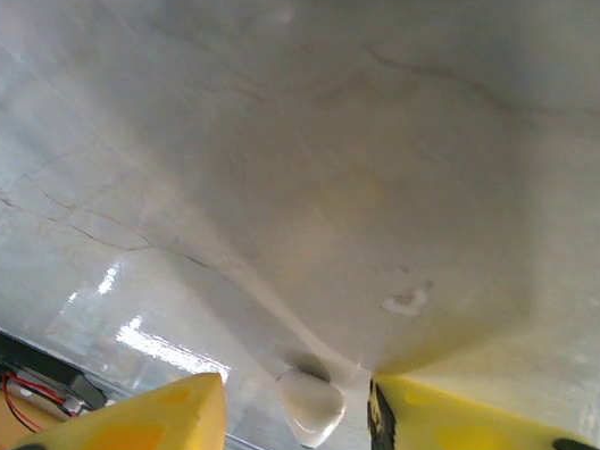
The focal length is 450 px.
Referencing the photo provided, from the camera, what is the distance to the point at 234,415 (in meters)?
0.173

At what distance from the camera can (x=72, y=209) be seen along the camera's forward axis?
87mm

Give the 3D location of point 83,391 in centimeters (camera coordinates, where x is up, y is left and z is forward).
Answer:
(-9.8, 12.7, 25.6)

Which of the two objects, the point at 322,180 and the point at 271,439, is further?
the point at 271,439

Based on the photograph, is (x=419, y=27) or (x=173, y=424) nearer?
(x=419, y=27)

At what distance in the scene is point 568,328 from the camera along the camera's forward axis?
57 mm

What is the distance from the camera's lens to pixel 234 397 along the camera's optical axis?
5.91 inches

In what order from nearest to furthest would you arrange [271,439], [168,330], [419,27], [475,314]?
[419,27]
[475,314]
[168,330]
[271,439]

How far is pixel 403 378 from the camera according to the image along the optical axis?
85mm

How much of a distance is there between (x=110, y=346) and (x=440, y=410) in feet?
0.435

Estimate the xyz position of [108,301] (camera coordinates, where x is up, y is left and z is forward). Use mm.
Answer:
(-22, 54, 124)

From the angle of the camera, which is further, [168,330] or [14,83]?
[168,330]

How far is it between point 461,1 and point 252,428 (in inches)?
7.09

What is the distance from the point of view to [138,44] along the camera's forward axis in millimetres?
48

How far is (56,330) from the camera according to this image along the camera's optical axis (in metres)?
0.182

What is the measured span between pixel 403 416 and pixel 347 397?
39 millimetres

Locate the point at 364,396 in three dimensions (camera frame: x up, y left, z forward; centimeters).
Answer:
(-4.0, -1.5, 10.3)

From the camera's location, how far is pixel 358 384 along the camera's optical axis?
0.323 feet

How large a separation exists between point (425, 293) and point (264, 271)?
2.7cm

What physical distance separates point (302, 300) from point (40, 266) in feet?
0.286

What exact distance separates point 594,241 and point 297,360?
7.1 centimetres

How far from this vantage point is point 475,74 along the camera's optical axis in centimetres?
3.7

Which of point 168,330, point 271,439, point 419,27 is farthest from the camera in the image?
point 271,439
